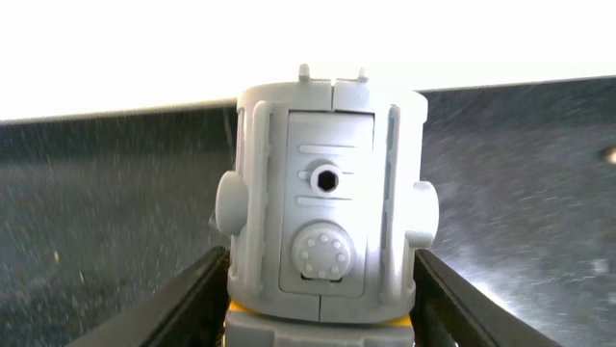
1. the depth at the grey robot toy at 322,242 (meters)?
about 0.065 meters
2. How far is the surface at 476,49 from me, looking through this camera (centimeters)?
about 15.2 centimeters
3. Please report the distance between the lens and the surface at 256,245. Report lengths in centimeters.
about 6.9 centimeters
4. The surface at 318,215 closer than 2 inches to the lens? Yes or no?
no
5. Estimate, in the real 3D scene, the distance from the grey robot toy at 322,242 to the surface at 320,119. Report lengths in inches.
about 1.1 inches
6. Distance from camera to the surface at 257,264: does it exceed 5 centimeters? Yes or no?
yes
